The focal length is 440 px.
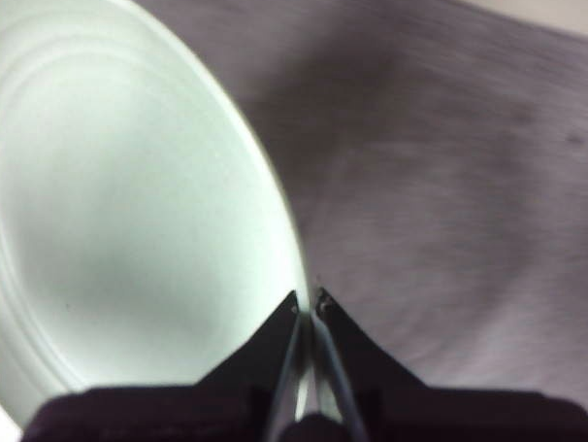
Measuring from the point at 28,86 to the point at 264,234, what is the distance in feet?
0.341

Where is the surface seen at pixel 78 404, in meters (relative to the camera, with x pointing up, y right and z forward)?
(-0.023, -0.027, 0.056)

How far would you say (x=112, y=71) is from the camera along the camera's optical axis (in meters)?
0.152

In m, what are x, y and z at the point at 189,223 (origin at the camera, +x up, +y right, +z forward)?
(-0.001, -0.037, 0.157)

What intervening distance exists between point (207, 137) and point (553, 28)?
16.4 cm

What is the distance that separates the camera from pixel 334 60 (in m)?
0.240

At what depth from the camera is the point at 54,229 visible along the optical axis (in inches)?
7.03

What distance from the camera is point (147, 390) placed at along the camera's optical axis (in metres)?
0.059

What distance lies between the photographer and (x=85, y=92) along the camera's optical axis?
0.522ft

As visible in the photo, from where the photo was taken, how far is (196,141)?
149mm

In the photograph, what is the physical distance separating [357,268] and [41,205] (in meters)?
0.145

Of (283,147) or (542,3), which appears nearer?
(542,3)

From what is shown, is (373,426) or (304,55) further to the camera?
(304,55)

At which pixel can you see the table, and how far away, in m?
[456, 180], 0.208 m

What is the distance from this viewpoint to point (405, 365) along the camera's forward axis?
0.698 feet

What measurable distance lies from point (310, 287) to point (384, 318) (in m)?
0.108

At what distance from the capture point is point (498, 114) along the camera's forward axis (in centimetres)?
20.3

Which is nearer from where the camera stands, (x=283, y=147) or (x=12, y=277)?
(x=12, y=277)
